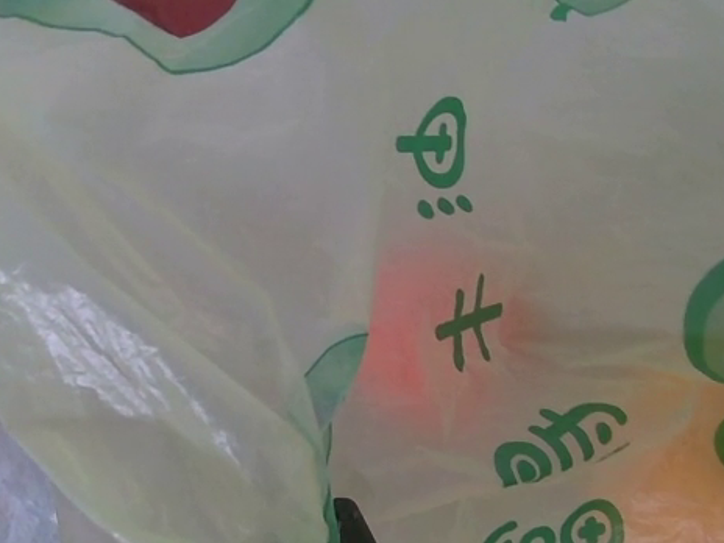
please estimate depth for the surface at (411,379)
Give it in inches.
9.3 in

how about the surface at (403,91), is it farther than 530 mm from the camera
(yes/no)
no

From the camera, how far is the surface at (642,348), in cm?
21.7 cm

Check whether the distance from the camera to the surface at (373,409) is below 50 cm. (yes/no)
yes

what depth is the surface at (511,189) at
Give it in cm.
24.0 cm

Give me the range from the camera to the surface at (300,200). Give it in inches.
9.6 in

